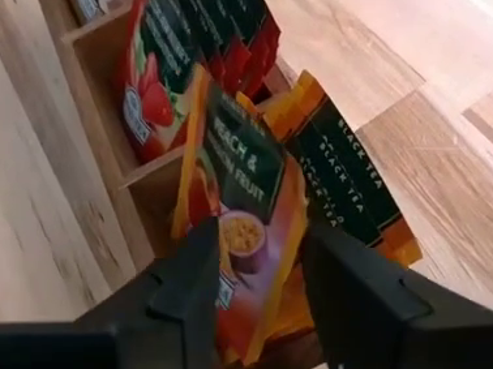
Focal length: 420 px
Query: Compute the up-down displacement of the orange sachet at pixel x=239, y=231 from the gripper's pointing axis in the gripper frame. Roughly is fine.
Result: down: 5 mm
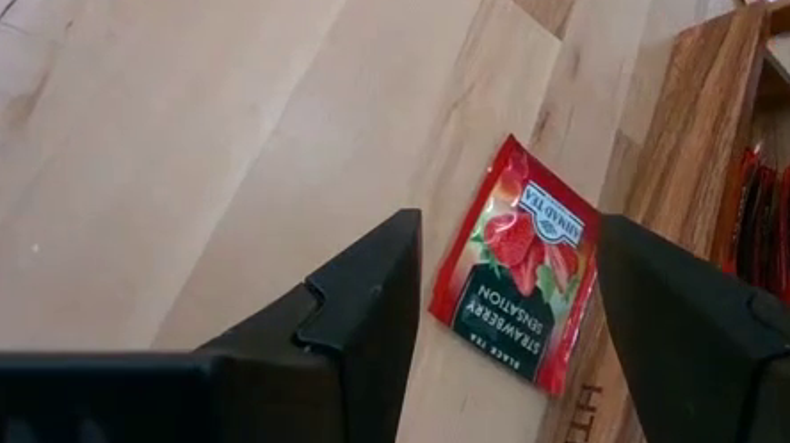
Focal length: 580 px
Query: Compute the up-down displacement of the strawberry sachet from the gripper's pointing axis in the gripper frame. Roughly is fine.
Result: down: 59 mm
